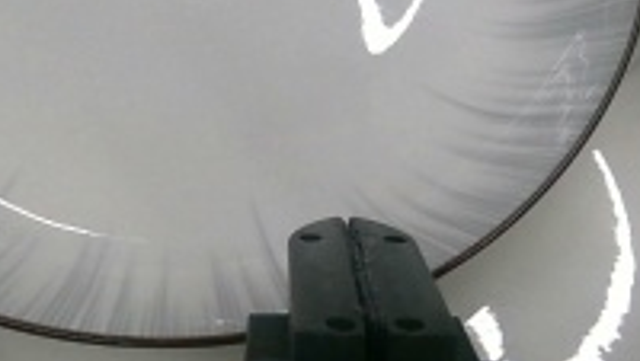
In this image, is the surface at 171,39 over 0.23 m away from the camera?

nope

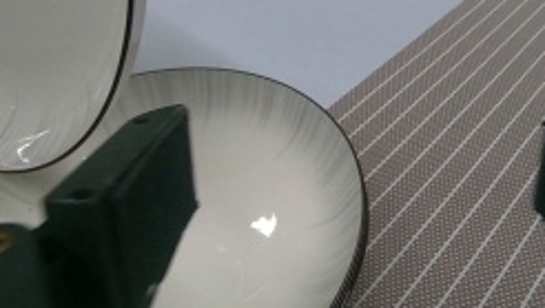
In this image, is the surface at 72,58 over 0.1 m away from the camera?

yep

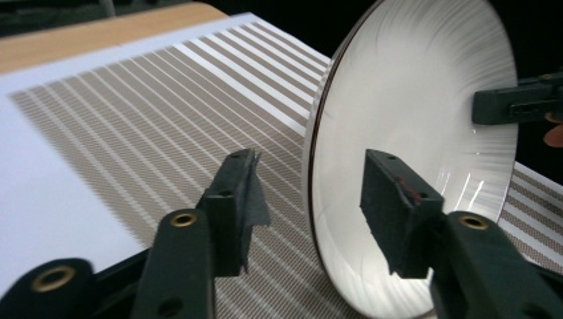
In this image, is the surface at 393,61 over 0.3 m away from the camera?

nope

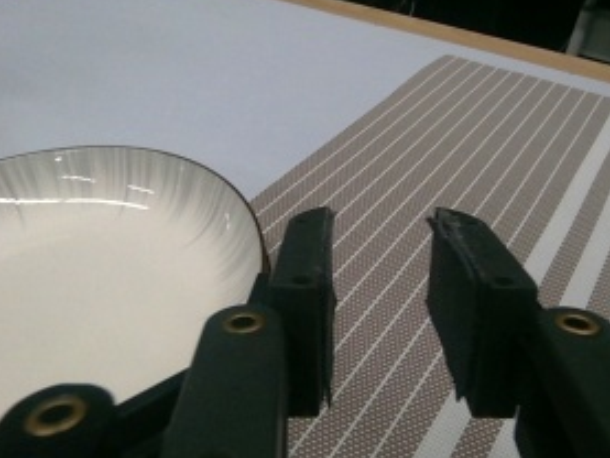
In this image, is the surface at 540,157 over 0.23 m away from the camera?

yep

